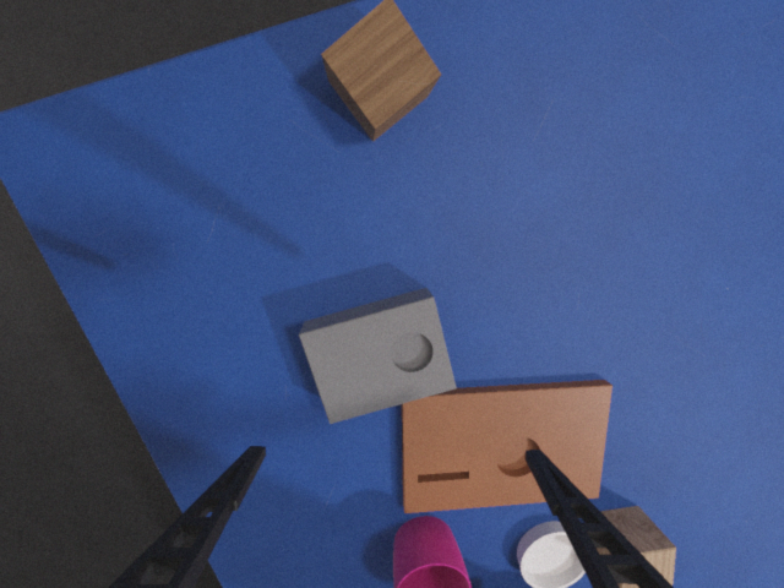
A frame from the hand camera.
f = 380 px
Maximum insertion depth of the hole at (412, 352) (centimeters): 0.5
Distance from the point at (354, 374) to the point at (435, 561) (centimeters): 12.7
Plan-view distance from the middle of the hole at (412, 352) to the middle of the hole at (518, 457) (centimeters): 11.1
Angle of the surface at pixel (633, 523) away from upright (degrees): 0
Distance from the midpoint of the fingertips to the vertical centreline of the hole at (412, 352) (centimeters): 2.0
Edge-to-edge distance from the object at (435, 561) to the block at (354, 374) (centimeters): 9.9
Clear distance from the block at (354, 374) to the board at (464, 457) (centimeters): 0.5
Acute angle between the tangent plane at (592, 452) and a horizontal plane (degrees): 0
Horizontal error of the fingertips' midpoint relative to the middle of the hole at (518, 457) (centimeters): 11.3
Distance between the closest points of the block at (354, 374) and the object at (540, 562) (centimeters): 14.1
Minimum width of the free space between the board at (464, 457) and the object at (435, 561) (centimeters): 1.0
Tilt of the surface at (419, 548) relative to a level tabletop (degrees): 88
